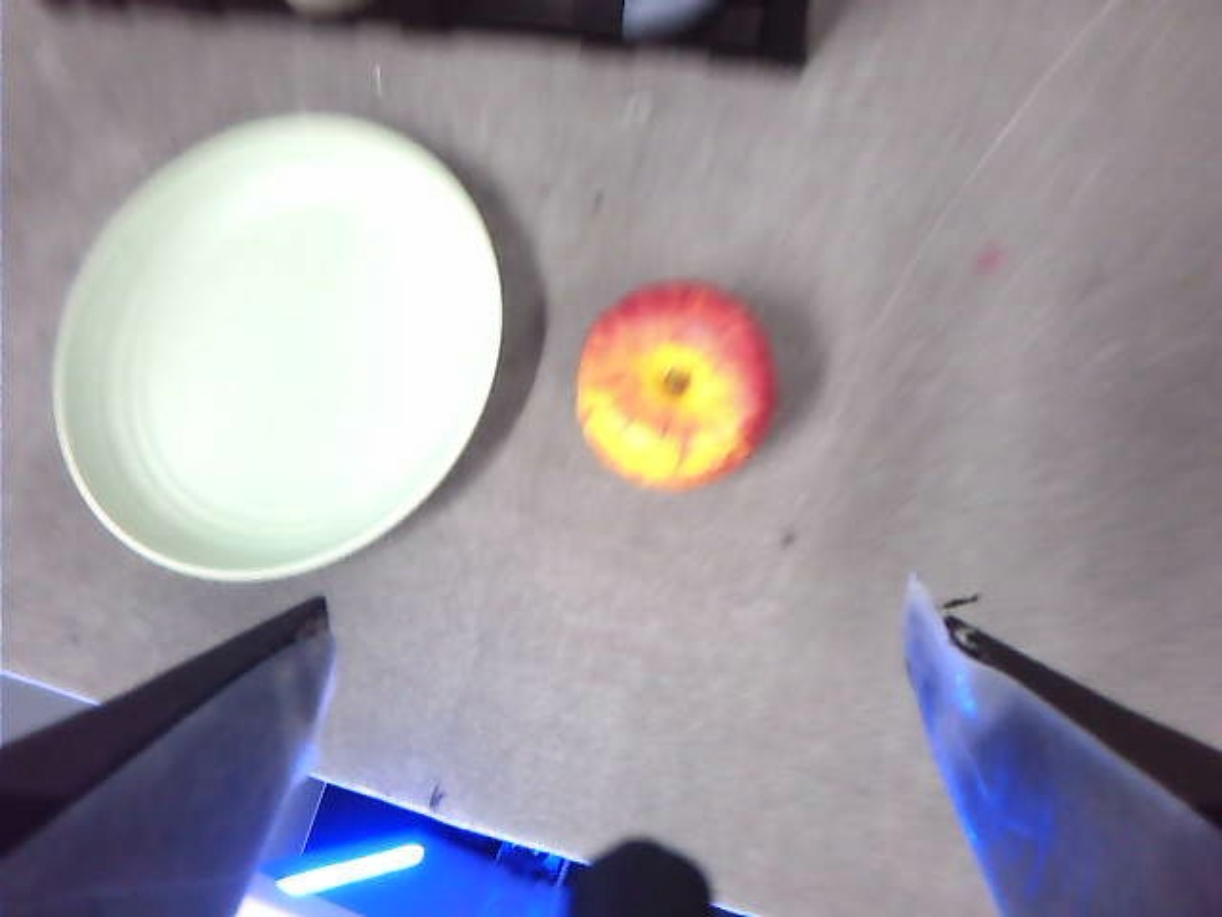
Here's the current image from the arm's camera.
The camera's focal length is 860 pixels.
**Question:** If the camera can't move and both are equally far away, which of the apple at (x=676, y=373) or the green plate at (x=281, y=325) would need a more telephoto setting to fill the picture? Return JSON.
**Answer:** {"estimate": "the apple"}

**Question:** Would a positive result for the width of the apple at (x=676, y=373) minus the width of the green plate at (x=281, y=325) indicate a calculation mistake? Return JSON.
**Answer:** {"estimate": "yes"}

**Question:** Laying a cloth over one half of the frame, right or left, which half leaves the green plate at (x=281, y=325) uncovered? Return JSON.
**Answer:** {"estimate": "right"}

